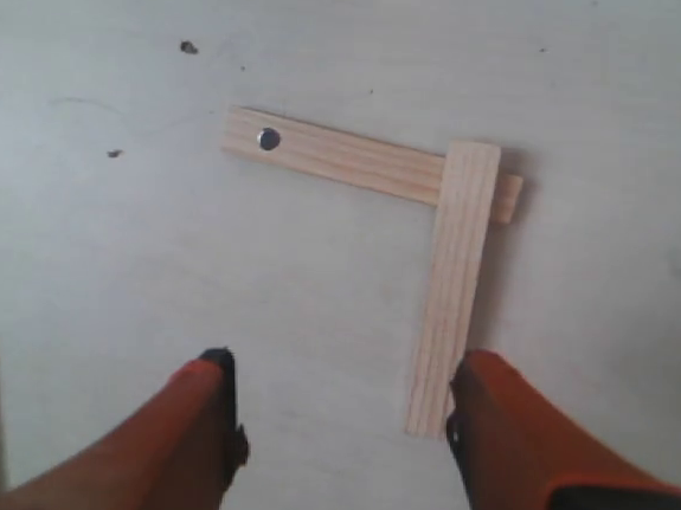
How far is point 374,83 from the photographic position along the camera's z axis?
212 mm

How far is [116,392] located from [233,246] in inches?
3.11

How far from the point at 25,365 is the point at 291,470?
0.390 feet

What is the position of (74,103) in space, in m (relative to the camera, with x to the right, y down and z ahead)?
(-0.104, -0.060, 0.231)

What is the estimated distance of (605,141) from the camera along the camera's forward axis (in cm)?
20.2

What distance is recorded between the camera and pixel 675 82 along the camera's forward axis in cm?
19.6

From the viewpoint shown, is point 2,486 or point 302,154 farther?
point 2,486

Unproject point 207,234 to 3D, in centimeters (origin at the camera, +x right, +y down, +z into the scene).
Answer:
(-5.2, -0.8, 23.0)

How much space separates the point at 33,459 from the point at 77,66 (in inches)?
6.44

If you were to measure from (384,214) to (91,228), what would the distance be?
0.117 meters

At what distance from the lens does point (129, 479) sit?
7.3 centimetres

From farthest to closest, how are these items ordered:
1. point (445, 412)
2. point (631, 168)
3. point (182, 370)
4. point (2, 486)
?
point (2, 486)
point (445, 412)
point (631, 168)
point (182, 370)

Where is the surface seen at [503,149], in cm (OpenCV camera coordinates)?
(5.9, -3.8, 20.8)

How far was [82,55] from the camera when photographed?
228mm

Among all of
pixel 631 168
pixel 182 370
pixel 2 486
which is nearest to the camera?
pixel 182 370

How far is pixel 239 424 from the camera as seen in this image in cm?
23.8

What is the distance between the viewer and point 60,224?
0.783 ft

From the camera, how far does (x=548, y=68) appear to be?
0.202m

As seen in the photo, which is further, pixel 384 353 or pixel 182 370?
pixel 384 353

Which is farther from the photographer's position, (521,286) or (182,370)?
(521,286)

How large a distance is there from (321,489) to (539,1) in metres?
0.199

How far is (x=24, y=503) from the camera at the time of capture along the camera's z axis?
2.63 inches

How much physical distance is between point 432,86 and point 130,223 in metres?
0.128
